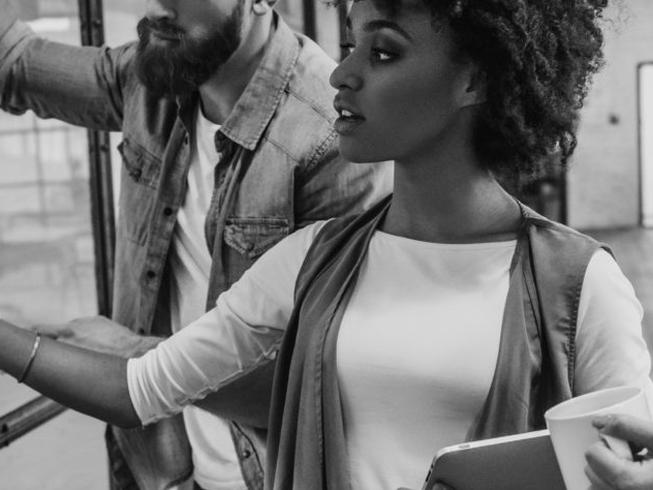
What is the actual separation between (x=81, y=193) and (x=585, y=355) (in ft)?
6.54

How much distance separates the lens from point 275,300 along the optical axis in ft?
5.31

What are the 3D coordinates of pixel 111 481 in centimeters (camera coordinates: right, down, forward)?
(-51, 56, 307)

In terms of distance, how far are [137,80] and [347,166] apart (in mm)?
379

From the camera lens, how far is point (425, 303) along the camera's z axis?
1.51m

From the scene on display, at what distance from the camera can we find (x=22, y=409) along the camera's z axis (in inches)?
93.7

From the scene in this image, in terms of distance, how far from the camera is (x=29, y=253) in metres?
3.33

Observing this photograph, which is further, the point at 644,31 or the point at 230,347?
the point at 644,31

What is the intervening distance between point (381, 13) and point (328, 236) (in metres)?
0.27

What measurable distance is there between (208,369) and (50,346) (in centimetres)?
20

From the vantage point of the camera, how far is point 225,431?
201 centimetres

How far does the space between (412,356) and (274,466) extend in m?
0.22

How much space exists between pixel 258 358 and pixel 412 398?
0.76 ft

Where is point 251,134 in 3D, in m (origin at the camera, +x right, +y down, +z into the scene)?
(-0.11, -0.16, 1.88)

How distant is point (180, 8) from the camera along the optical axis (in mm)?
1892

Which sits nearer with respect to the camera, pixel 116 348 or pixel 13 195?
pixel 116 348

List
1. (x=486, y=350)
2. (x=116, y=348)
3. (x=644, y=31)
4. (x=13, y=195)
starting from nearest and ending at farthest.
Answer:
(x=486, y=350) < (x=116, y=348) < (x=13, y=195) < (x=644, y=31)

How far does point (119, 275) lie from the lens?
210cm

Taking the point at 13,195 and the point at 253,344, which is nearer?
the point at 253,344

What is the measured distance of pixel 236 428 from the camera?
189 cm

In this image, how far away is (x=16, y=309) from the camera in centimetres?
330

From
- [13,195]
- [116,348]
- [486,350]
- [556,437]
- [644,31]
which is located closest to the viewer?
[556,437]

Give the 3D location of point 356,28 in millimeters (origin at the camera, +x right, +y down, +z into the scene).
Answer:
(34, -260, 1594)
